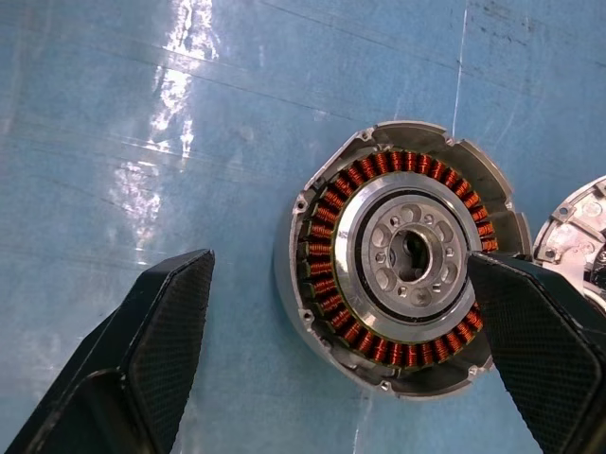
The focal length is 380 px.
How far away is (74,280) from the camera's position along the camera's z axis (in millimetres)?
125

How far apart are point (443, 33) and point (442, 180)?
0.10m

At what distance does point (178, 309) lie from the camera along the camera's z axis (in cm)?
7.6

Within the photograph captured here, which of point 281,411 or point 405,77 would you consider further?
point 405,77

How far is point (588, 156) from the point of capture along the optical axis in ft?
0.71

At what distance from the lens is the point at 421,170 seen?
14.0 centimetres

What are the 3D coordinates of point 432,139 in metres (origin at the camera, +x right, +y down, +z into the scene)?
(0.051, -0.034, 0.141)

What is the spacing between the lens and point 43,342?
0.394ft

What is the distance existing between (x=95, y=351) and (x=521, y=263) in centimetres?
8.8

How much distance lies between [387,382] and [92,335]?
0.310 feet

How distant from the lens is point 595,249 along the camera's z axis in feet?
0.47

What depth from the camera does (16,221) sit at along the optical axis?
0.12 metres

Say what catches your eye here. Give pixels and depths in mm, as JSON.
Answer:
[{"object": "housing", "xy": [407, 257], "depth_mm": 138}]

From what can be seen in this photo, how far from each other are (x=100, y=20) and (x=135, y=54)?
0.02 m

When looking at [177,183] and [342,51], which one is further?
[342,51]

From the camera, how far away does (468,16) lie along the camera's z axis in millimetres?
198

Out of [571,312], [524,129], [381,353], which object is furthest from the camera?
[524,129]

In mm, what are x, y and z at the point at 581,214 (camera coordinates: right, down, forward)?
(112, -6, 146)
